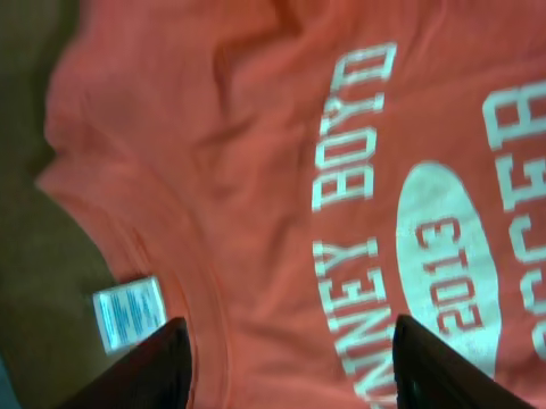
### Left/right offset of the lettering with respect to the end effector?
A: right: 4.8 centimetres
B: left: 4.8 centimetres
A

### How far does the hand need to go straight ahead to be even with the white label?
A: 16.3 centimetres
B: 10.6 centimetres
B

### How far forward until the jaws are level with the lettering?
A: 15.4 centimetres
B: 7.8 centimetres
A

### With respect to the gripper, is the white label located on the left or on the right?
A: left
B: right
A

